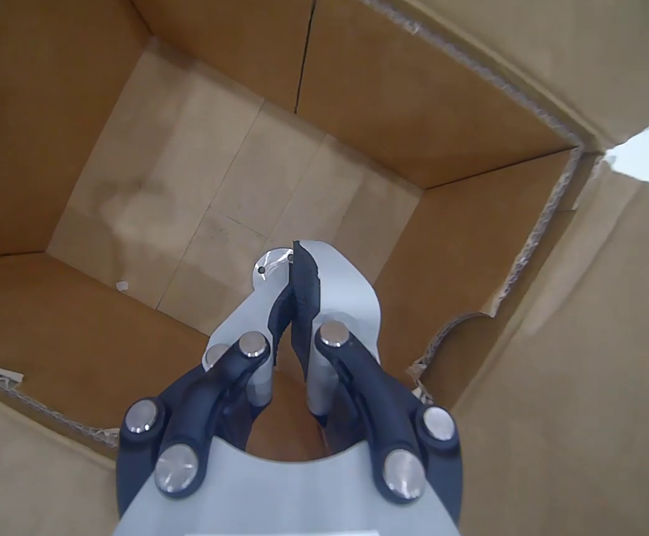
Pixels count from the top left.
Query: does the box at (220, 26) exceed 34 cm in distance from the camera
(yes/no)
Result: No
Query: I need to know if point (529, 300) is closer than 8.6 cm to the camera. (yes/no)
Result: No
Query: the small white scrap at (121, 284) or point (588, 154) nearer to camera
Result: Point (588, 154)
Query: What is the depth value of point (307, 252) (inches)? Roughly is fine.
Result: 4 in
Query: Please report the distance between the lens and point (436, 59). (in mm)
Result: 136 mm
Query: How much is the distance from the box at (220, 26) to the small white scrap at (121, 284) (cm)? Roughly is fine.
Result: 22 cm
